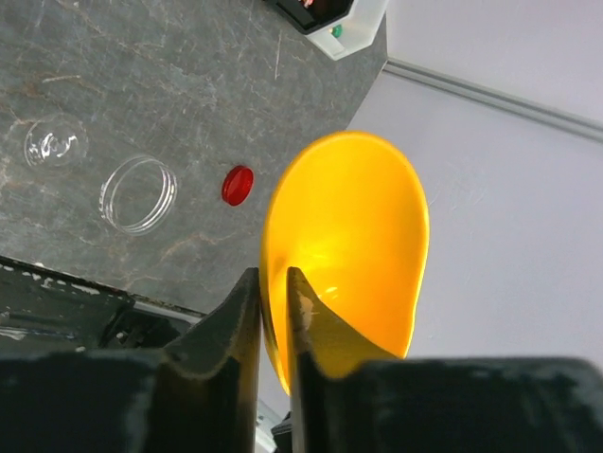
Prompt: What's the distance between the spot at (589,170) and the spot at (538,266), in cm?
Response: About 23.0cm, straight-line.

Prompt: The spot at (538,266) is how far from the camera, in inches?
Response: Approximately 32.2in.

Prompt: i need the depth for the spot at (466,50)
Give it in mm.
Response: It's about 866mm away.

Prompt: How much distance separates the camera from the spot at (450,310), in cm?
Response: Roughly 82.4cm.

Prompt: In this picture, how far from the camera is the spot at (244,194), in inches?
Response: It's 25.7in away.

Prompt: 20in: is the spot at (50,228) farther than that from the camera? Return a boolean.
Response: false

